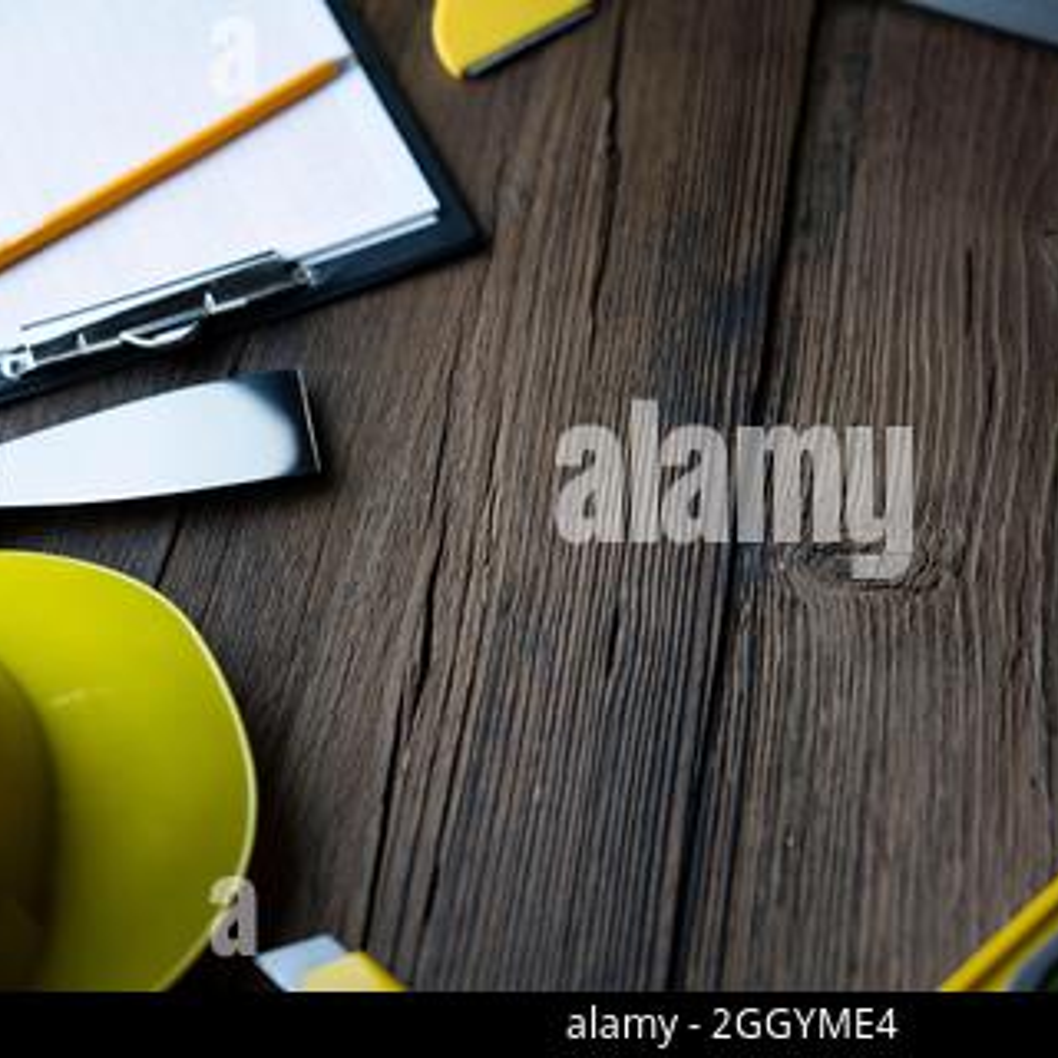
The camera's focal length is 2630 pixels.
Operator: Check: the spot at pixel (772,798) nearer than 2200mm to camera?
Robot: Yes.
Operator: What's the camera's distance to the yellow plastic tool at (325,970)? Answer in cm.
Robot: 91.0cm.
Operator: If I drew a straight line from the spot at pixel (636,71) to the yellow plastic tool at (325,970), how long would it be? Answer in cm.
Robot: 45.2cm.
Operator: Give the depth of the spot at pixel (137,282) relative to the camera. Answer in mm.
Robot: 1099mm.
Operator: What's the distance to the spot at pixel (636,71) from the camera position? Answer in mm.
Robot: 1170mm.
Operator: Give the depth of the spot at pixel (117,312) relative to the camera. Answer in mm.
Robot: 1076mm.
